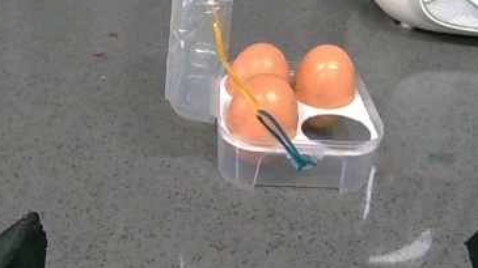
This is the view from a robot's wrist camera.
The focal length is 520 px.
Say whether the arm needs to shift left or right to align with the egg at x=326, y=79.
right
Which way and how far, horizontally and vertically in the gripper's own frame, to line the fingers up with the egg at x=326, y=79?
right: 2.5in and down: 2.8in
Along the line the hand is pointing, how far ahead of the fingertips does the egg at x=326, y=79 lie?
8.8in
